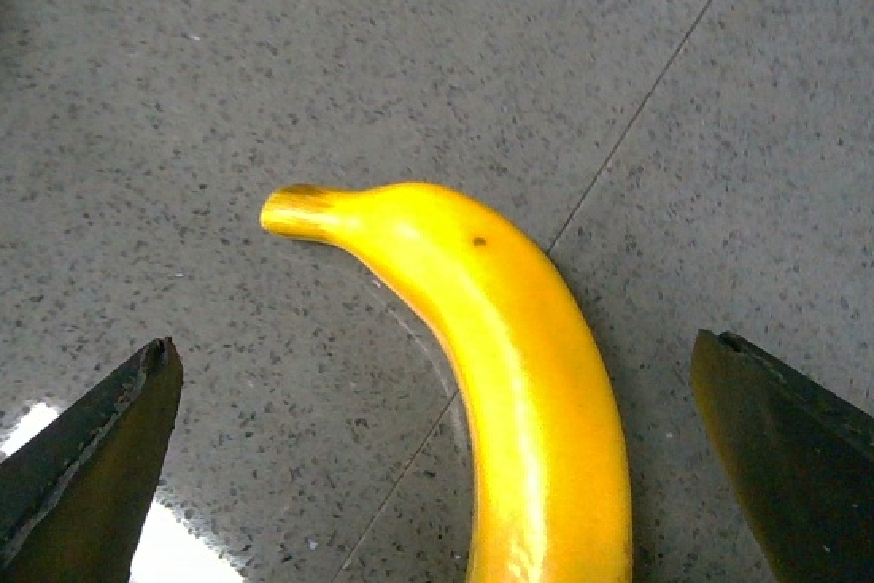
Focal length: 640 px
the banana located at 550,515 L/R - Right
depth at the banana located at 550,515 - 13.9 centimeters
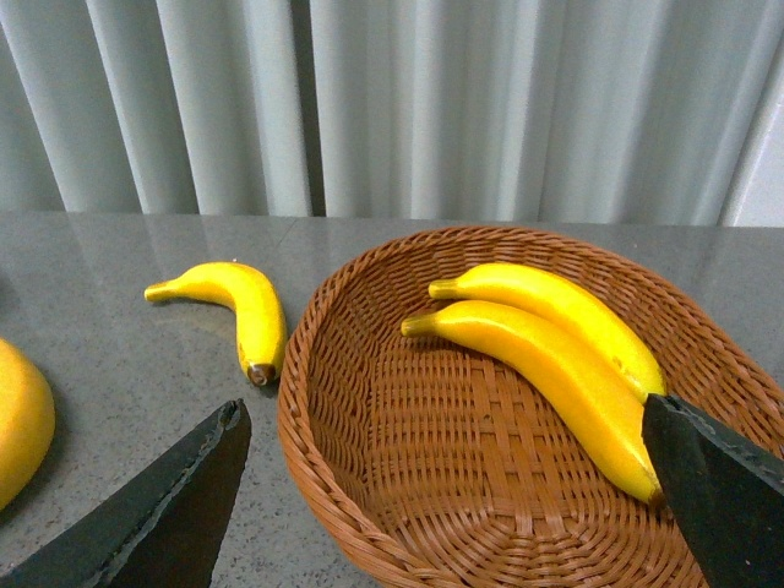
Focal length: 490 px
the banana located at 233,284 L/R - Left
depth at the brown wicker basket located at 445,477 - 26.8 centimeters
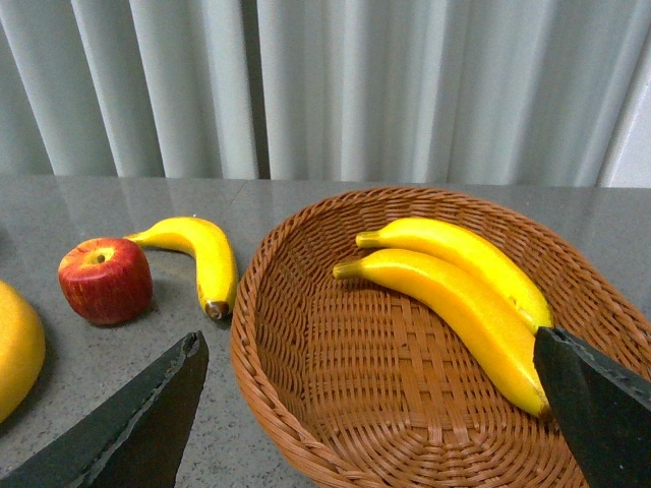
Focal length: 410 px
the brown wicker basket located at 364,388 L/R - Right
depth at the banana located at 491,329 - 27.4 centimeters
